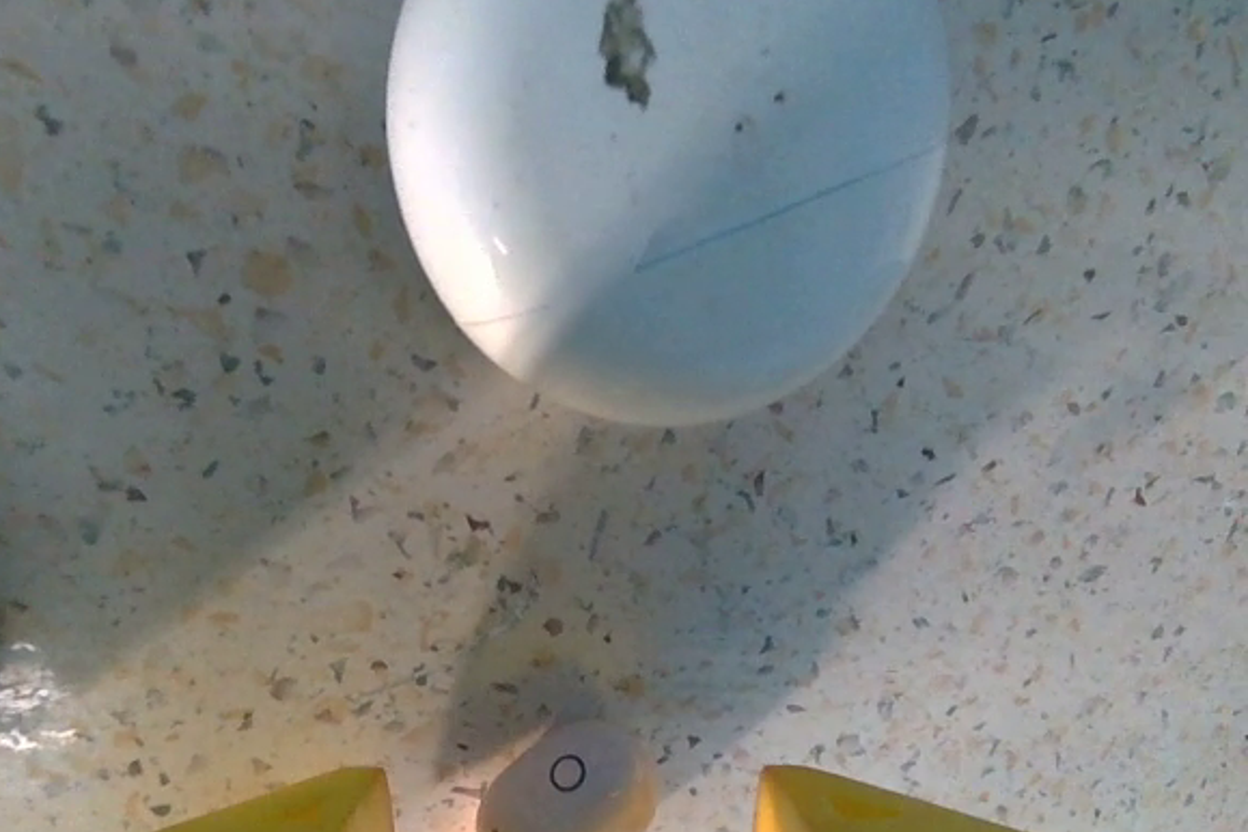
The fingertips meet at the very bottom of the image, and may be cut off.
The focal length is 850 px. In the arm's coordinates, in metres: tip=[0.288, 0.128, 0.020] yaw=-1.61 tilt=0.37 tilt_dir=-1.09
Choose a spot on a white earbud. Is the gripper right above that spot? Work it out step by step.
White earbud: pixel (563, 802)
Where the gripper would land: (558, 783)
Error right in the image: about 0.001 m
Error up in the image: about -0.002 m
Image right, in the arm's axes = (cos(yaw), sin(yaw)) = (cos(-1.61), sin(-1.61)) = (-0.039, -0.999)
Image up, in the arm's axes = (-sin(yaw), cos(yaw)) = (0.999, -0.039)
Move = error right * image right + error up * image up = 0.001 * (-0.039, -0.999) + (-0.002) * (0.999, -0.039) = (-0.002, -0.001) m
New position = tip + move = (0.288, 0.128) + (-0.002, -0.001) = (0.286, 0.127) m
Distance to move = sqrt((-0.002)^2 + (-0.001)^2) = 0.002 m
Lined up (within 0.02 m)? 0.002 < 0.02, so yes
